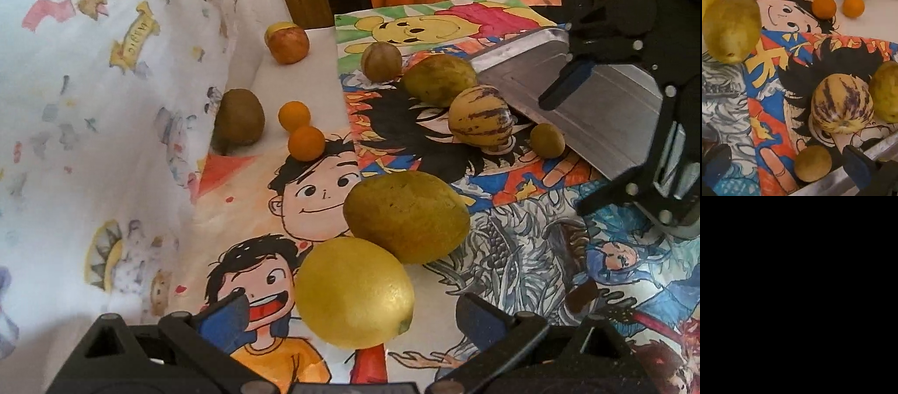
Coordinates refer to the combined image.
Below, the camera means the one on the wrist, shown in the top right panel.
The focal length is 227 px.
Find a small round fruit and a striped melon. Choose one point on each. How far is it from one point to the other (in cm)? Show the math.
Small round fruit: at (813, 162), depth ~ 15.7 cm
Striped melon: at (841, 107), depth ~ 16.3 cm
Difference in the image plane ~ 4.5 cm
Depth difference = 16.3 - 15.7 = 0.6 cm
Straight-line distance = sqrt(difference in the image plane**2 + depth difference**2) = sqrt(4.5**2 + 0.6**2) = 4.5 cm
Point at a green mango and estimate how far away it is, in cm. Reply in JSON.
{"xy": [893, 92], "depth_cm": 18.8}
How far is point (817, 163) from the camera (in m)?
0.157
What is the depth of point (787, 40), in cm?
24.2
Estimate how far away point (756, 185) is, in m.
0.155
